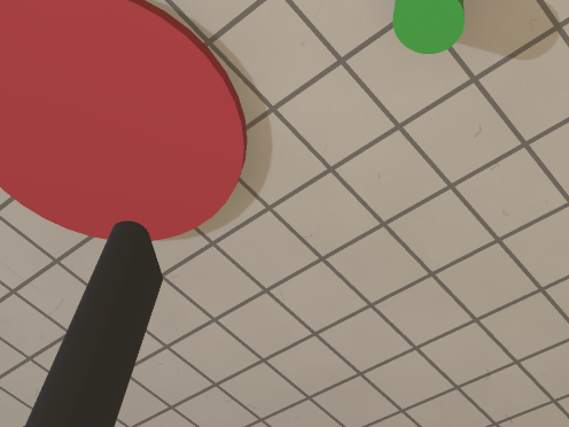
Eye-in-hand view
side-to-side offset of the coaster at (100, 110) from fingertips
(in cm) Left by 8.5 cm
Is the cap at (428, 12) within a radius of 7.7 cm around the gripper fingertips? Yep
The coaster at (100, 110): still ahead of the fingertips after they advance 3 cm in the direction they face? Yep
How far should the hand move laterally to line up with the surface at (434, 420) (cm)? Right by 2.0 cm
